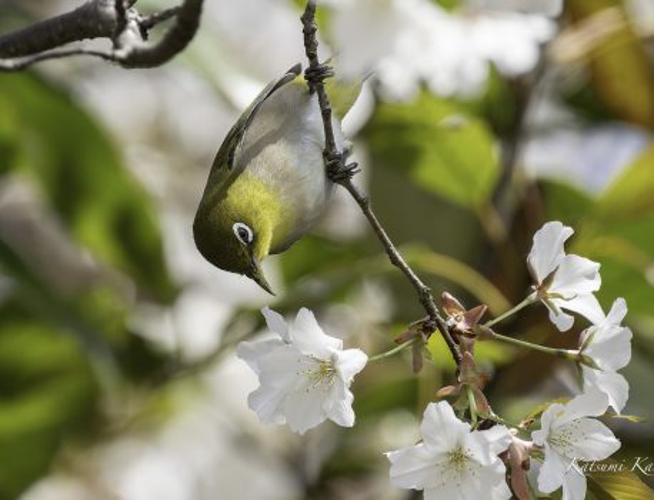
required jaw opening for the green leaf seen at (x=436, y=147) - 3 centimetres.
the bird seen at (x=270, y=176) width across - 4 centimetres.
